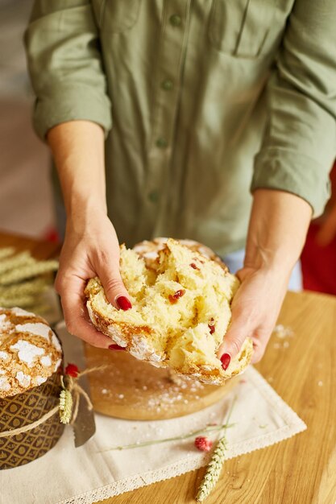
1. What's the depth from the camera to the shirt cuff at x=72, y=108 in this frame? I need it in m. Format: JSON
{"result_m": 1.28}
